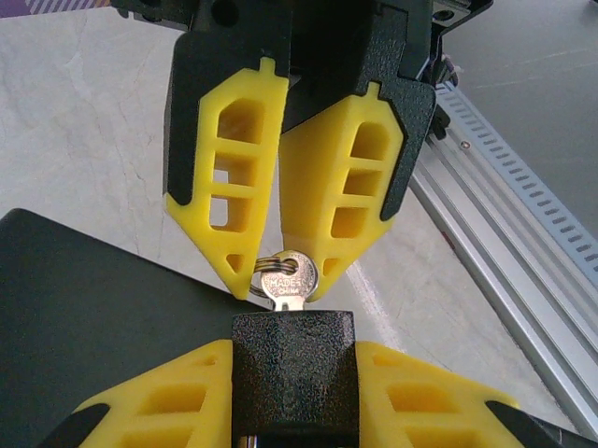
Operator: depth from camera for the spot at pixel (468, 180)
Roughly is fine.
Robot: 38 centimetres.
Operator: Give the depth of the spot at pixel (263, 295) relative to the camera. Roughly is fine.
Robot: Looks like 10 centimetres.
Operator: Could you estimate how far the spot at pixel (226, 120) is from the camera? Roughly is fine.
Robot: Roughly 9 centimetres from the viewpoint.
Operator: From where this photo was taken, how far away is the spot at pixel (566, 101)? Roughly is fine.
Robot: The camera is 46 centimetres from the spot at pixel (566, 101).
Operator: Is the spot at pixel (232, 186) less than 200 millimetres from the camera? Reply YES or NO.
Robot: YES
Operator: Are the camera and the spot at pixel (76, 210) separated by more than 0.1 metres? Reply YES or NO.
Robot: YES
